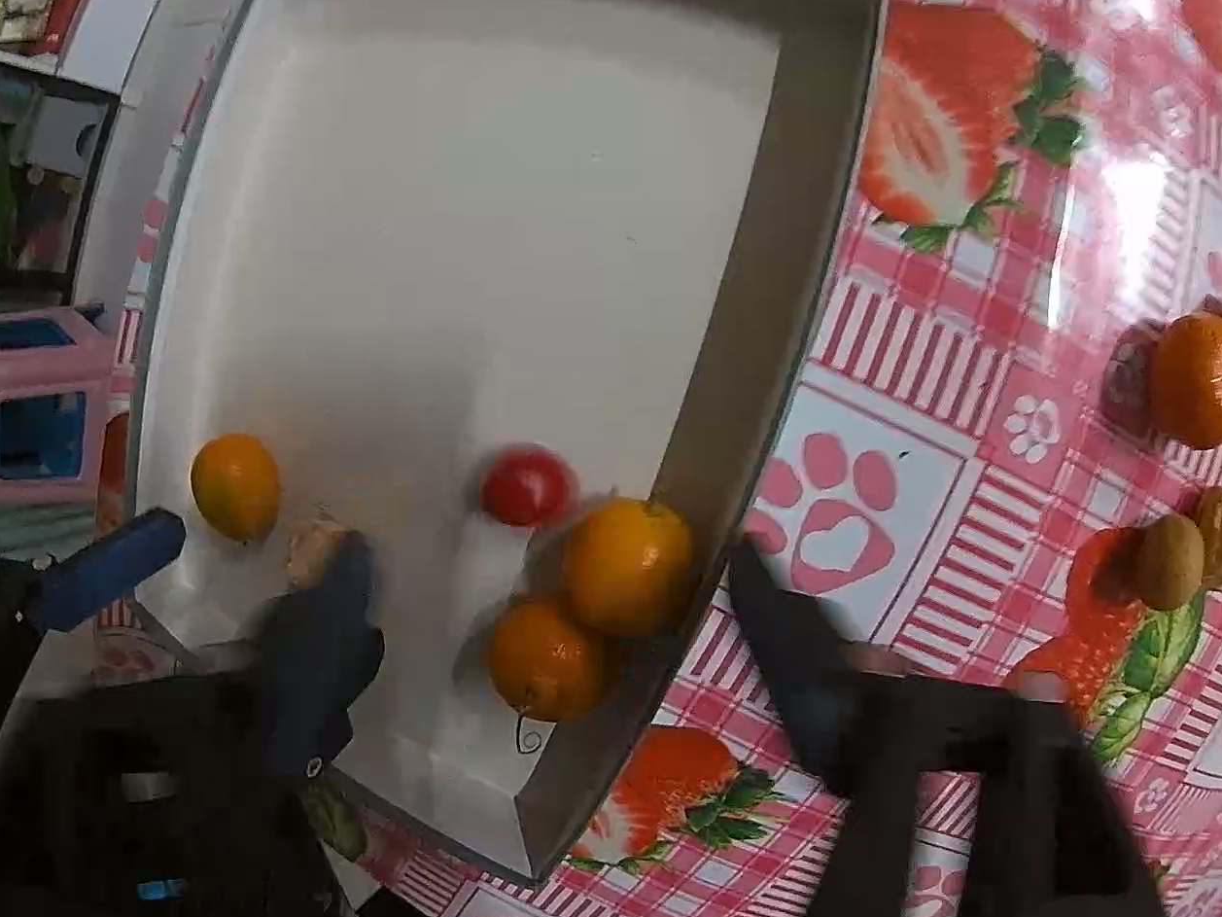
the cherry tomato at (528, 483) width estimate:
0.026 metres
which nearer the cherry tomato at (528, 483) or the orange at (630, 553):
the orange
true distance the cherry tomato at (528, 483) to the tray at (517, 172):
0.091 metres
